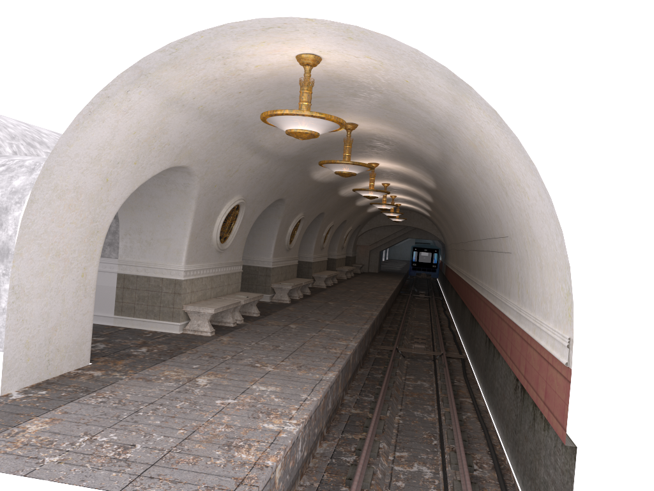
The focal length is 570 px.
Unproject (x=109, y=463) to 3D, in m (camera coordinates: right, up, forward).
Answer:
(-1.74, -1.74, 4.52)

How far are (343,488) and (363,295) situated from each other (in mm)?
13573

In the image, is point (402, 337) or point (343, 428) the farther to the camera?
point (402, 337)

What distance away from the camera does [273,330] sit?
11.3 metres

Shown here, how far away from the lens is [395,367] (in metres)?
13.6

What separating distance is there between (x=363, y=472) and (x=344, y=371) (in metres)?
2.20

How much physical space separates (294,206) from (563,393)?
1174 centimetres

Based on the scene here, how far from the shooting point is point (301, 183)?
1476 cm

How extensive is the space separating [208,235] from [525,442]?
674cm

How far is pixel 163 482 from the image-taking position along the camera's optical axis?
4.27 metres

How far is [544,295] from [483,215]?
4.24 meters

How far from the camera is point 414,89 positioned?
261 inches

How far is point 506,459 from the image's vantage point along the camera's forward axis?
26.3 feet

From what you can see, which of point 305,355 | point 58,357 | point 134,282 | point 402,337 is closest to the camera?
point 58,357

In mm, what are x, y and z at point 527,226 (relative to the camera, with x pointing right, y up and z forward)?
(2312, 218, 6541)

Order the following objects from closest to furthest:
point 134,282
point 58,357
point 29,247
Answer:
point 29,247
point 58,357
point 134,282

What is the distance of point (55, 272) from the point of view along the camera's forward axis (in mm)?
6636

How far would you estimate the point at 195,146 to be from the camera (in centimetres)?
841

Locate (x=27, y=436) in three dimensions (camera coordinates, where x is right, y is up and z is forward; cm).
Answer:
(-260, -166, 493)

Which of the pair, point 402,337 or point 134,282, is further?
point 402,337

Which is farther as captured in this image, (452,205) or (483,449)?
(452,205)

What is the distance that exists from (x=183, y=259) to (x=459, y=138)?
541 centimetres

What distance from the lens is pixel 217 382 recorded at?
23.5ft
